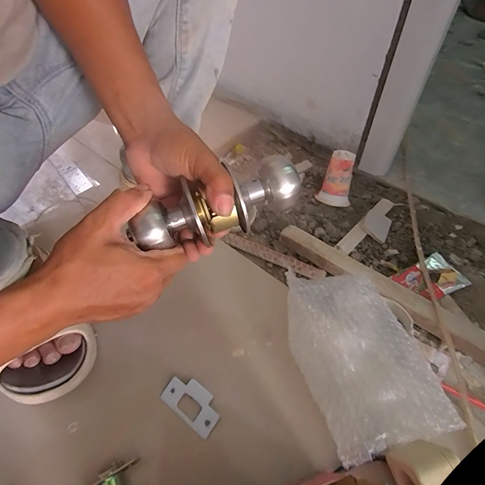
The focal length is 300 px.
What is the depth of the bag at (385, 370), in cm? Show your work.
Endpoints: (287, 272), (370, 460)
Actual size ≈ 23.0 cm
Size in the image = √((370 - 287)² + (460 - 272)²) = 206 px
Depth = focal length · actual size / size in the image = 300 · 23.0 / 206 = 33.5 cm
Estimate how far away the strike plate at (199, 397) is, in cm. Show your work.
Endpoints: (170, 381), (215, 425)
Actual size ≈ 7.2 cm
Size in the image = √((215 - 170)² + (425 - 381)²) = 63 px
Depth = focal length · actual size / size in the image = 300 · 7.2 / 63 = 34.3 cm
